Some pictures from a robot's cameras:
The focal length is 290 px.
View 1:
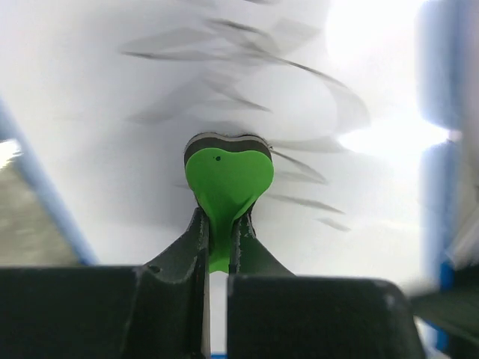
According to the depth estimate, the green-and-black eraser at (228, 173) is 0.117 m from the camera.
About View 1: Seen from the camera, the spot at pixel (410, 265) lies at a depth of 0.159 m.
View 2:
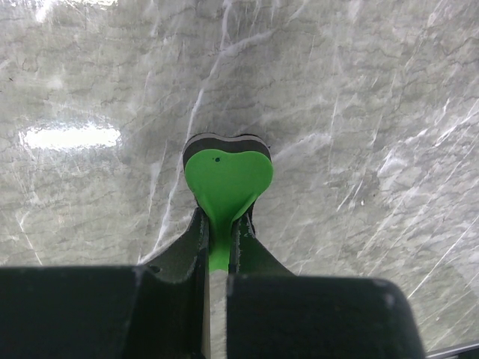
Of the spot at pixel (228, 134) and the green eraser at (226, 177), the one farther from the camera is the spot at pixel (228, 134).
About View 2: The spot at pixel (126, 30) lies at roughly 0.138 m from the camera.
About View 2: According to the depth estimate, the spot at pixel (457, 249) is 0.296 m from the camera.
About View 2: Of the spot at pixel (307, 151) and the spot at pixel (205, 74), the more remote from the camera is the spot at pixel (307, 151).
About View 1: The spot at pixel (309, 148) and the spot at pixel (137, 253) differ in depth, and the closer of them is the spot at pixel (309, 148).
